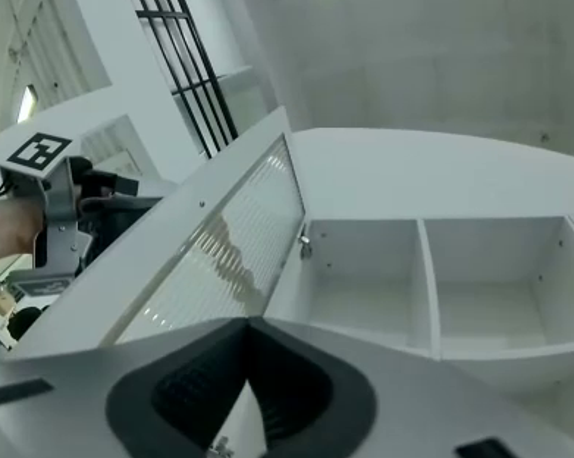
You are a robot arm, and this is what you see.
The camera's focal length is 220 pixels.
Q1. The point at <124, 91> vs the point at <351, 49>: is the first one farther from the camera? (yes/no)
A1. no

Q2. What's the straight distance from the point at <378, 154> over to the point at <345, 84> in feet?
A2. 12.1 feet

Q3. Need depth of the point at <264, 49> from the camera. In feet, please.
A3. 9.4 feet

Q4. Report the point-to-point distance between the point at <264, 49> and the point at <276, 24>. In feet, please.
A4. 3.2 feet

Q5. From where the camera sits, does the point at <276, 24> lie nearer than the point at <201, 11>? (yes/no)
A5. no

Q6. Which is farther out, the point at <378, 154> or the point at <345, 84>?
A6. the point at <345, 84>

